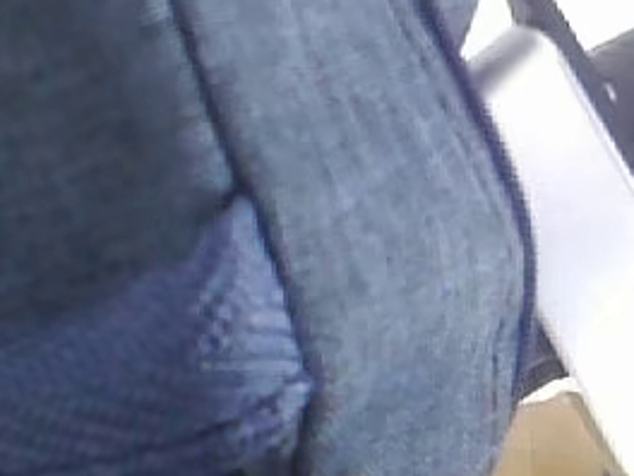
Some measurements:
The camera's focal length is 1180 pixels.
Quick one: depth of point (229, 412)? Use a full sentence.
From the viewpoint of this photo, point (229, 412) is 100 mm away.
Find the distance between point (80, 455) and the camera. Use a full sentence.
Along the camera's viewing axis, point (80, 455) is 101 mm out.
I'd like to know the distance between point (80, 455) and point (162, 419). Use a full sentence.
The vector from point (80, 455) to point (162, 419) has a length of 8 mm.
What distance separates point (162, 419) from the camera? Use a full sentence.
Point (162, 419) has a depth from the camera of 100 mm.
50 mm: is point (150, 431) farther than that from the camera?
yep
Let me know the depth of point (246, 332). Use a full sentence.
Seen from the camera, point (246, 332) lies at a depth of 100 mm.
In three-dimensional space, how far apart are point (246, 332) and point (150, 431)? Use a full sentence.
Point (246, 332) and point (150, 431) are 12 mm apart.
